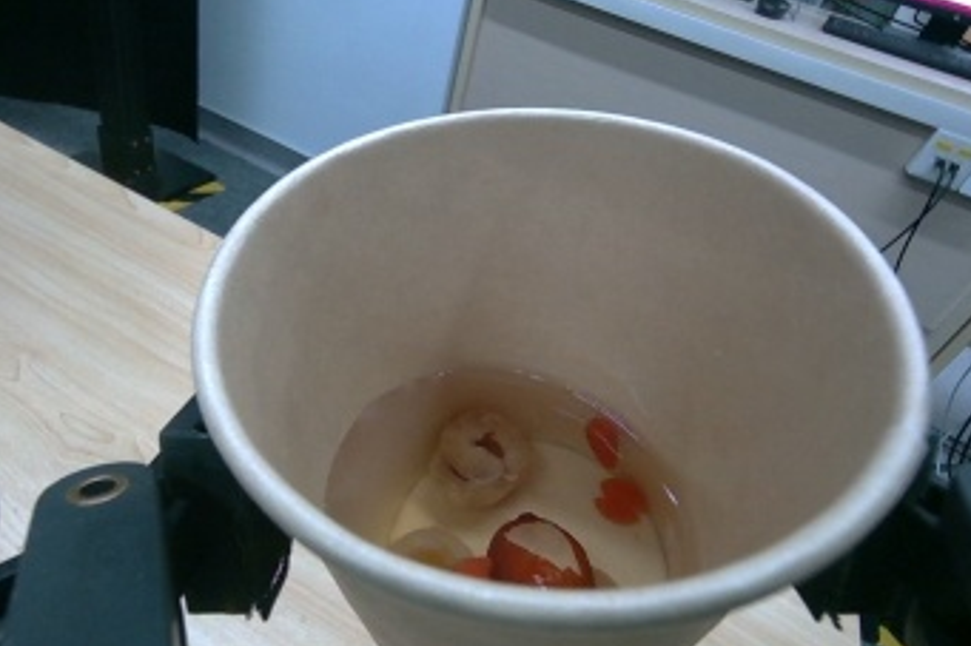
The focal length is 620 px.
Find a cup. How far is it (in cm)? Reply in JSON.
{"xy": [568, 243], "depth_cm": 12.4}
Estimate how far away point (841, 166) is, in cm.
117.9
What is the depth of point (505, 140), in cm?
10.8
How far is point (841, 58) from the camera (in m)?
1.109
